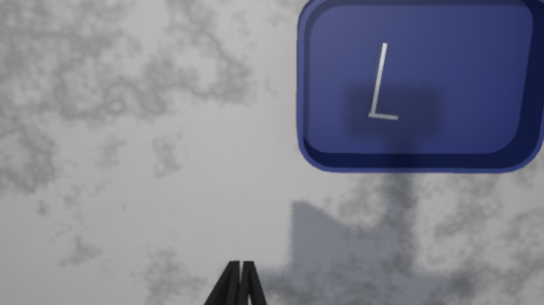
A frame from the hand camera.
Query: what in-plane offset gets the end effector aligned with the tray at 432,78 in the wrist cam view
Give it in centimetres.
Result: 9.9 to the right / 4.1 up
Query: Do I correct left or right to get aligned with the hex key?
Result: right
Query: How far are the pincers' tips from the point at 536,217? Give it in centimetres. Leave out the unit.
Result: 21.1
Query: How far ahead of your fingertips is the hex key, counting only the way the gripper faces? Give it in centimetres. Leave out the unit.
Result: 10.8
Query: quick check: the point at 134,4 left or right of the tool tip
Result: left
